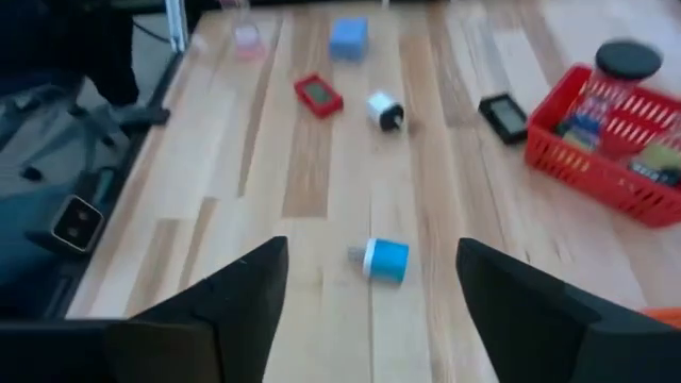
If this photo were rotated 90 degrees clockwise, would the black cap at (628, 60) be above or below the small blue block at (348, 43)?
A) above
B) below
B
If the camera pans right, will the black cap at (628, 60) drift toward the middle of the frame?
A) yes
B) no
A
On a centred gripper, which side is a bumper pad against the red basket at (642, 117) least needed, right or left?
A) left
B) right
A
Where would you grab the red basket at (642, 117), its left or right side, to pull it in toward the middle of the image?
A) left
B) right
A
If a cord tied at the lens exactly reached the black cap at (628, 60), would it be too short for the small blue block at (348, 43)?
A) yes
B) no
A
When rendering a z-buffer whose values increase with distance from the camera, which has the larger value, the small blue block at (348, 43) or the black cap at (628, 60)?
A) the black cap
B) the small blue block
B
